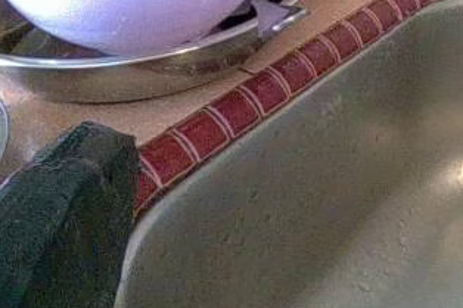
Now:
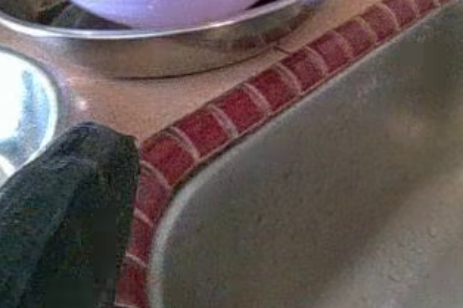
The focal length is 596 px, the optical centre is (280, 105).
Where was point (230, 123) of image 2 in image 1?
[193, 147]
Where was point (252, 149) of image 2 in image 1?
[216, 172]
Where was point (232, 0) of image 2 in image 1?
[196, 22]
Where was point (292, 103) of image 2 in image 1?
[256, 125]
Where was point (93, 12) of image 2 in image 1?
[57, 37]
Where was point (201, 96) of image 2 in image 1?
[163, 121]
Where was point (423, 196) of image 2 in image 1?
[392, 207]
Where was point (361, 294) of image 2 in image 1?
[331, 306]
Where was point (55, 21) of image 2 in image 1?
[18, 48]
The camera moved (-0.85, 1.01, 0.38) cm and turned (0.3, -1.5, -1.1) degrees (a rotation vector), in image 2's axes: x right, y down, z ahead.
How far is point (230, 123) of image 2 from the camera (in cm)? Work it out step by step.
Same point in image 1: (193, 147)
Lens distortion: small
With the camera's turn undone = (193, 147) rotated by (-0.3, 1.5, 1.1) degrees = (208, 148)
Shift in y = 148 - 123 = 25 px
Pixels from centre = 148 - 105 = 43 px
Depth = (focal length * move down - pixels from centre * move ahead) / shift = (596 * 1.01 - 43 * 0.38) / 25 = (601.96 - 16.34) / 25 = 585.62 / 25 = 23.4 cm
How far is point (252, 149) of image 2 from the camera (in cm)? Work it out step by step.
Same point in image 1: (216, 172)
Lens distortion: small
With the camera's turn undone = (216, 172) rotated by (-0.3, 1.5, 1.1) degrees = (230, 174)
Shift in y = 174 - 149 = 25 px
Pixels from centre = 174 - 105 = 69 px
Depth = (focal length * move down - pixels from centre * move ahead) / shift = (596 * 1.01 - 69 * 0.38) / 25 = (601.96 - 26.22) / 25 = 575.74 / 25 = 23.0 cm
